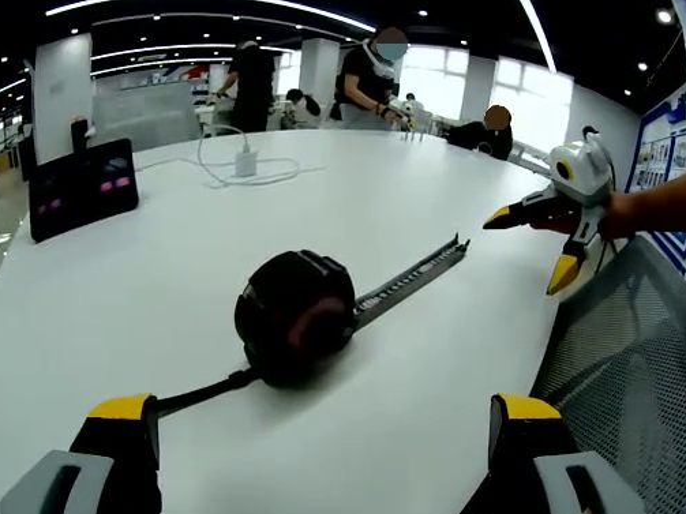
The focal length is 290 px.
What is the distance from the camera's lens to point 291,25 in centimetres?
411.0

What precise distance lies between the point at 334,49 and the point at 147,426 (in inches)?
264.62

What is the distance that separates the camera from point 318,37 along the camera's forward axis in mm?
4752

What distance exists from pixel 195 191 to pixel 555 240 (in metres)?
0.776

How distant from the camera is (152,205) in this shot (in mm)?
435

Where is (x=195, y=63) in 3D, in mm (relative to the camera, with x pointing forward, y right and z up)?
(4829, -3293, 4464)

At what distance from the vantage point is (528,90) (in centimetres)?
377.9

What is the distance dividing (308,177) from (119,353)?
0.525 meters

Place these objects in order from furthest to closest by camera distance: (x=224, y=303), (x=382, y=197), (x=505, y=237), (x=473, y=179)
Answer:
1. (x=473, y=179)
2. (x=382, y=197)
3. (x=505, y=237)
4. (x=224, y=303)

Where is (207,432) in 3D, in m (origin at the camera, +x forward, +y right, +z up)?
(0.150, -0.089, -0.117)

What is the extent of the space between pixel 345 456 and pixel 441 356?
125mm

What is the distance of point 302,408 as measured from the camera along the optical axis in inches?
7.17

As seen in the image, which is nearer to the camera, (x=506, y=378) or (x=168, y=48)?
(x=506, y=378)

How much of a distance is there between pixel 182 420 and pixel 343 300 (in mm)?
144

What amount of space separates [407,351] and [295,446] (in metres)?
0.127

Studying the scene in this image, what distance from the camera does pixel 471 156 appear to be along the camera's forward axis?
4.563ft

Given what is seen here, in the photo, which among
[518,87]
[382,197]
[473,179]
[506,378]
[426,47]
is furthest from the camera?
[426,47]

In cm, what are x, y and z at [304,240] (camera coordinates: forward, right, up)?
(38.3, -5.1, 2.2)

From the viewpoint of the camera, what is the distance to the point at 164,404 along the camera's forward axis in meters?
0.153

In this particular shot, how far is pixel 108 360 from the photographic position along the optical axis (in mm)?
176

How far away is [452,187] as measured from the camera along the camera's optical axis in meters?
0.734

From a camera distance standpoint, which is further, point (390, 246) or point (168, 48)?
point (168, 48)

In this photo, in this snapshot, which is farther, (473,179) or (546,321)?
(473,179)
